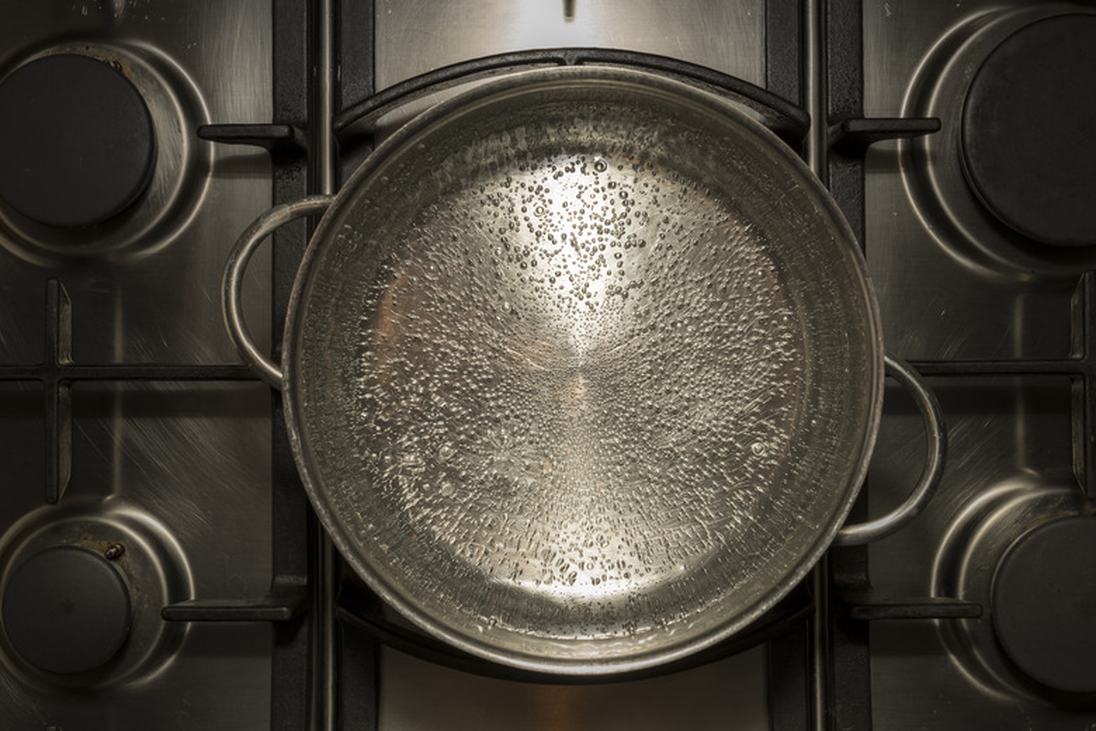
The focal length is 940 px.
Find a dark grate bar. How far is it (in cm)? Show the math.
Position in the image: (239, 609)
Edges: (160, 613), (304, 605)
Size in pixels = sqrt((304 - 160)^2 + (613 - 605)^2) = 144 px
True size ≈ 6.5 cm
Distance from the camera = focal length * true size / size in pixels = 940 * 6.5 / 144 = 42.4 cm
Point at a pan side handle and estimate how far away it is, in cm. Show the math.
Position in the image: (239, 269)
Edges: (240, 356), (278, 205)
Size in pixels = sqrt((278 - 240)^2 + (356 - 205)^2) = 156 px
True size ≈ 6.7 cm
Distance from the camera = focal length * true size / size in pixels = 940 * 6.7 / 156 = 40.4 cm
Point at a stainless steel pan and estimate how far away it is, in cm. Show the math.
Position in the image: (579, 371)
Edges: (231, 264), (933, 484)
Size in pixels = sqrt((933 - 231)^2 + (484 - 264)^2) = 736 px
True size ≈ 35.6 cm
Distance from the camera = focal length * true size / size in pixels = 940 * 35.6 / 736 = 45.5 cm
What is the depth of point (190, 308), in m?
0.471
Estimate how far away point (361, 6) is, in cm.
46.1
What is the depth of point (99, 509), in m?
0.464
